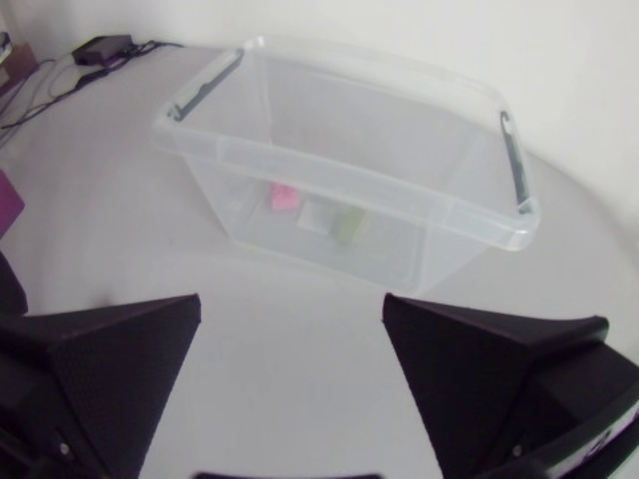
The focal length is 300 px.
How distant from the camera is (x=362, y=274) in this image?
33.0 cm

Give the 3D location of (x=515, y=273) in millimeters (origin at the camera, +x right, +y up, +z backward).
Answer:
(263, -48, -342)

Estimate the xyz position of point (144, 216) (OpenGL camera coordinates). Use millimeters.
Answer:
(-229, 29, -350)

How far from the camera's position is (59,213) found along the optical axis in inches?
13.43

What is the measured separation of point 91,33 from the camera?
705mm

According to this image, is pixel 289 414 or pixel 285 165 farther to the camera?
pixel 289 414

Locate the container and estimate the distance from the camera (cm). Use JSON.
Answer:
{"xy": [346, 92], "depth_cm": 30.0}

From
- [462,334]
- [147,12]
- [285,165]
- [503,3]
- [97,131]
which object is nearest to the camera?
[462,334]

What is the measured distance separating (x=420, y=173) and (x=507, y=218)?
211 millimetres

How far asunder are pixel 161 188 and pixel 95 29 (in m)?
0.977

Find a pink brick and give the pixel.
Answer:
[282,197]

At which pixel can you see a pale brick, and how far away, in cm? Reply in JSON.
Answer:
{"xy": [317, 212], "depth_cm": 36.9}

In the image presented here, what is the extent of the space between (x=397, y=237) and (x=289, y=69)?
9.07 inches

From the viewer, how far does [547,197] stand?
42.4 centimetres

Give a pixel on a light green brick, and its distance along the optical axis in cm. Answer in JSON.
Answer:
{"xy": [346, 222], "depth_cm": 36.3}

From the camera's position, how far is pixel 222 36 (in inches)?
23.22

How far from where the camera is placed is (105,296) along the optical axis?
0.288m

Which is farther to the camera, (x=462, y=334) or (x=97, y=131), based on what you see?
(x=97, y=131)

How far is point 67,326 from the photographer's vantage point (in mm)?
47

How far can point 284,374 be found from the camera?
26.9 centimetres

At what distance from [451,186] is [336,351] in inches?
8.85
